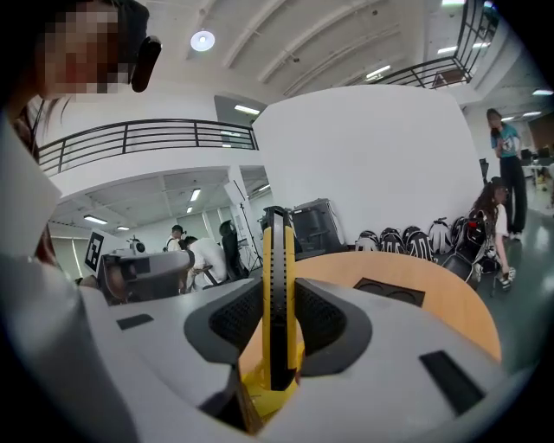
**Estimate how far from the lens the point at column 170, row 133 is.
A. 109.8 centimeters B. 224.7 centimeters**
B. 224.7 centimeters

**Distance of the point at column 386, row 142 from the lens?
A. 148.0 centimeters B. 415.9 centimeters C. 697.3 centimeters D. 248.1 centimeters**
A. 148.0 centimeters

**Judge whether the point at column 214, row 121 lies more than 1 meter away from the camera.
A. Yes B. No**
A. Yes

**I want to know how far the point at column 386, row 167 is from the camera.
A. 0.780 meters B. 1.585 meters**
B. 1.585 meters

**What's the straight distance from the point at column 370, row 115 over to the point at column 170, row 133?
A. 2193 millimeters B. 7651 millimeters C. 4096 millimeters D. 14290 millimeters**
C. 4096 millimeters

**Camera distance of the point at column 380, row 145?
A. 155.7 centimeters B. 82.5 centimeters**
A. 155.7 centimeters

